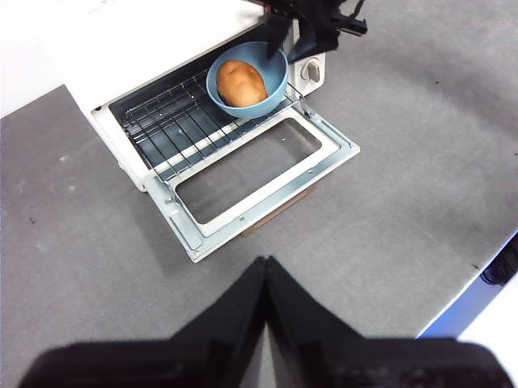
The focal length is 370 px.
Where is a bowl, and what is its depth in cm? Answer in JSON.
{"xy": [272, 69], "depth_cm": 55.8}
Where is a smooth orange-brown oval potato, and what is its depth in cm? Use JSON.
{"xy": [241, 88], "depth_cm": 52.9}
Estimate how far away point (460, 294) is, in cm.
46.5
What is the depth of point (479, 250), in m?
0.49
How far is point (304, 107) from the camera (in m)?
0.58
